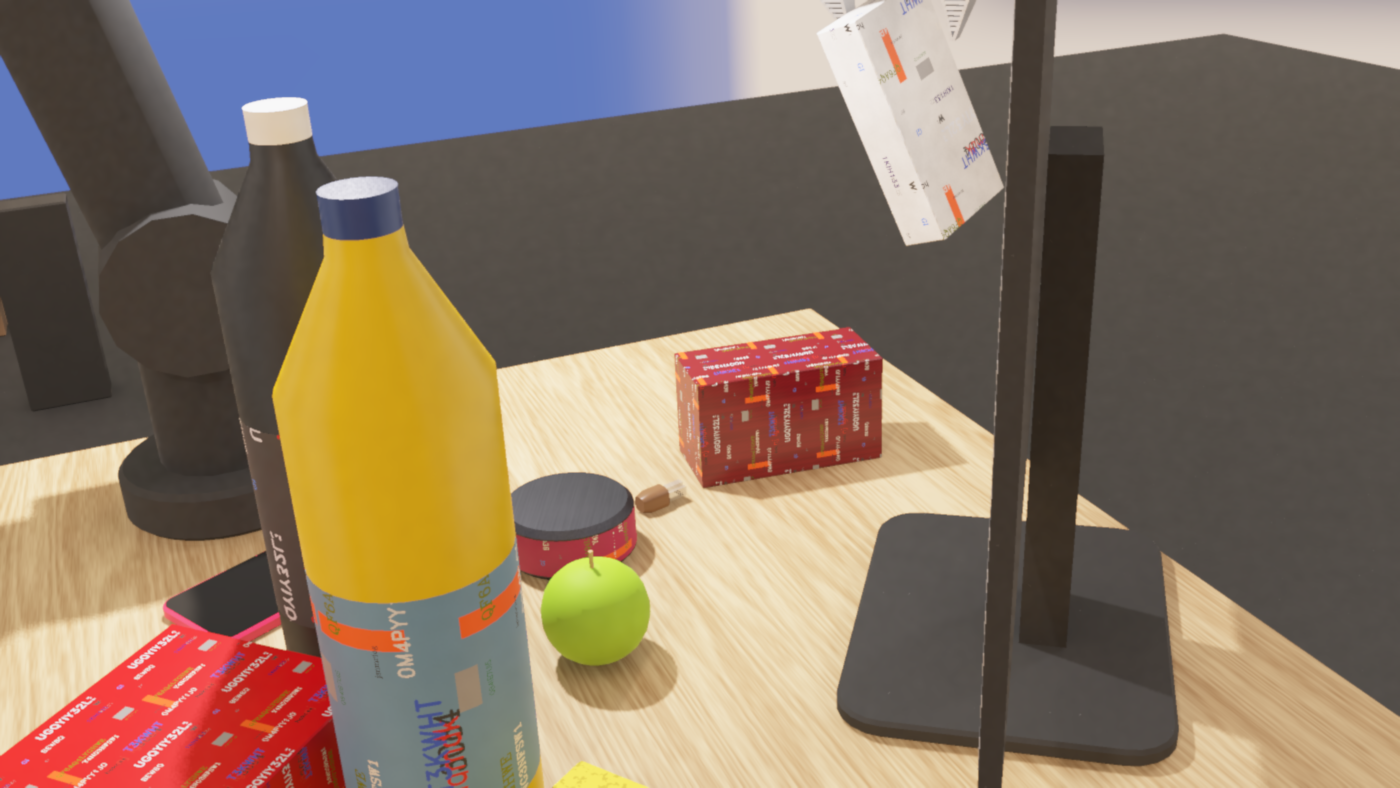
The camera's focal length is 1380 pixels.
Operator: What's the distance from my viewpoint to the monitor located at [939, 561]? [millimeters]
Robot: ~828 mm
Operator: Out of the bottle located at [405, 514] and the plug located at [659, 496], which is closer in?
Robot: the bottle
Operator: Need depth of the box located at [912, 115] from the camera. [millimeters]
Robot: ~1036 mm
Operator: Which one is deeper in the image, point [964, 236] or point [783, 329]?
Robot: point [964, 236]
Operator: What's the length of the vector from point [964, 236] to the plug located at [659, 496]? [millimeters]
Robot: ~3087 mm
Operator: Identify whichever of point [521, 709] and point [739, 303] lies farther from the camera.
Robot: point [739, 303]
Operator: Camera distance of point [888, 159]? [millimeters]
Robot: ~1048 mm
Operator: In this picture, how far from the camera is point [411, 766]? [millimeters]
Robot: ~577 mm
